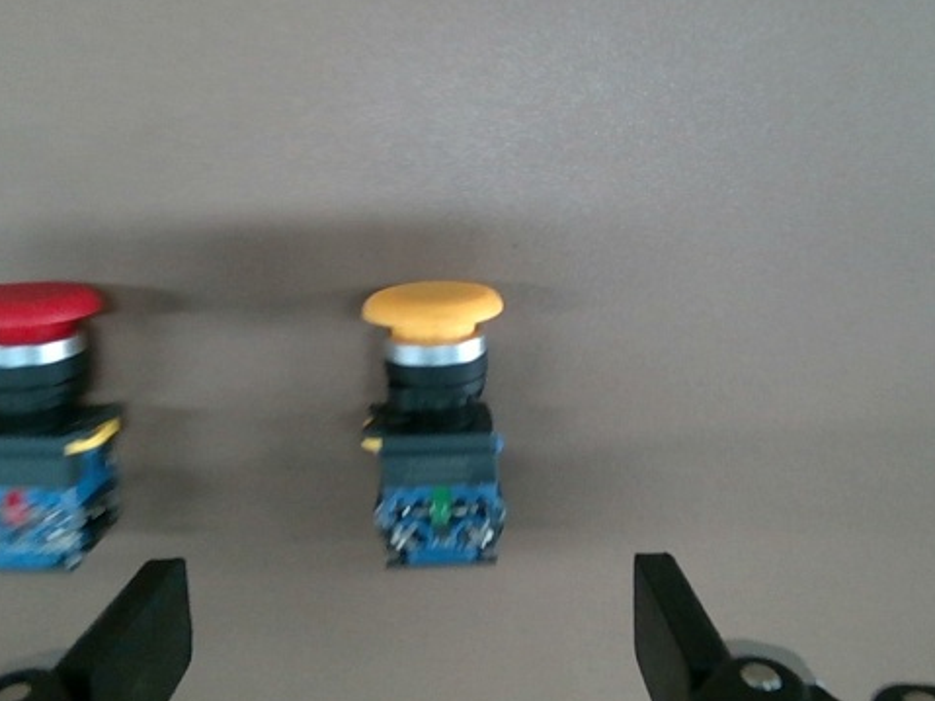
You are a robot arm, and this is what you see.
Q1. Sorting the image centre and the red-capped button at (30,311) by x ascending, which comes first, the object or the centre?
A1. the object

Q2. To measure how far the red-capped button at (30,311) is from the gripper, holding the tape's zero end at the gripper, which way would the tape run as seen from the camera, left or right?
A2. left

